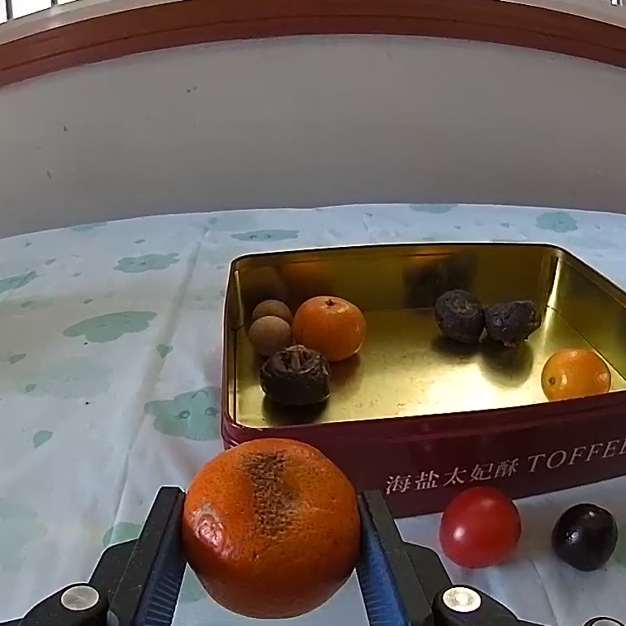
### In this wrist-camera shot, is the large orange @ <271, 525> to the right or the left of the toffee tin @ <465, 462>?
Left

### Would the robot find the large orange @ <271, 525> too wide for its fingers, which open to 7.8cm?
No

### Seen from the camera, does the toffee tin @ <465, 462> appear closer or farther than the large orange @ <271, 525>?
Farther

